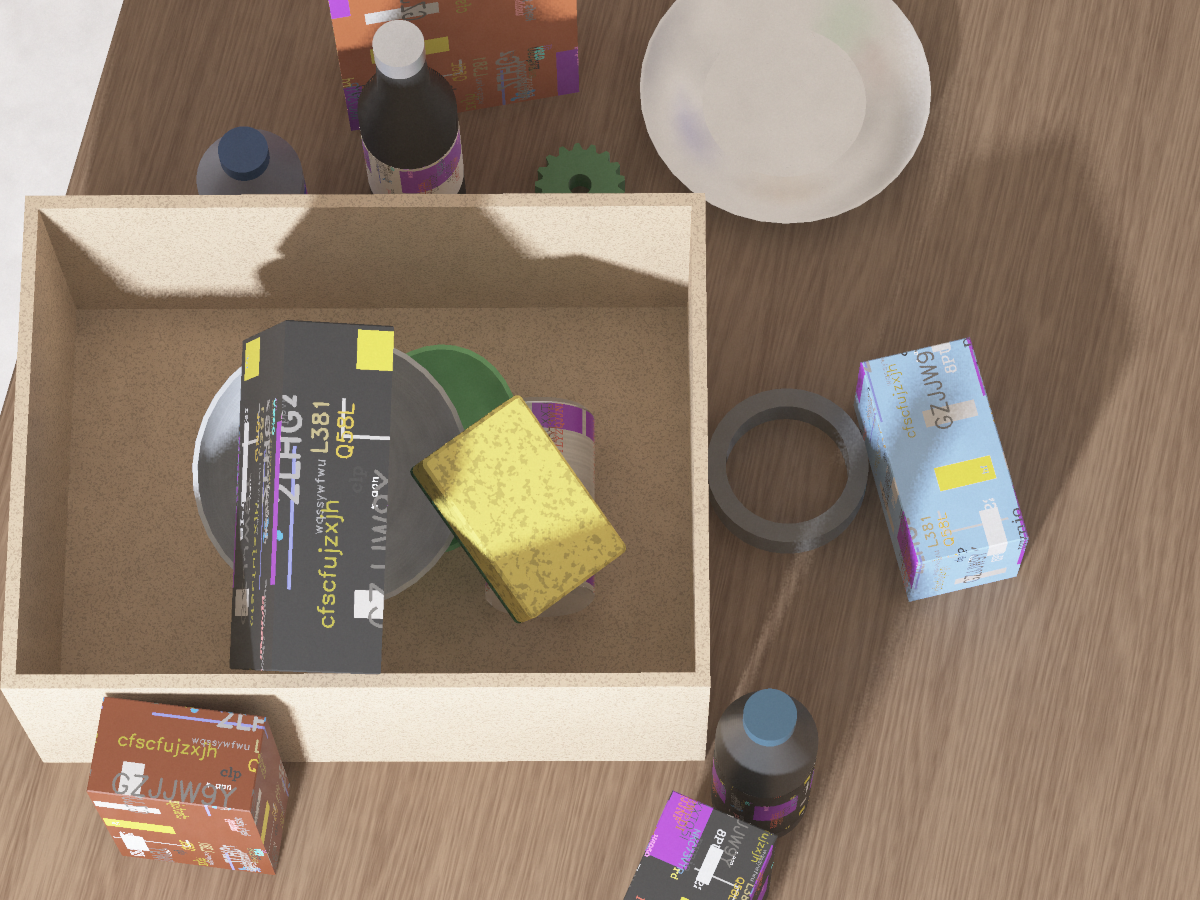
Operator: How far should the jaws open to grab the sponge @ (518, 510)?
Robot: Around 0.08 meters.
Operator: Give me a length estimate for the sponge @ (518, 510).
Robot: Around 0.11 meters.
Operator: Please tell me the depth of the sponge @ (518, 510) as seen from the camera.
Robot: Around 2.27 meters.
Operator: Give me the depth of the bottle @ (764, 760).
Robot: Around 2.19 meters.
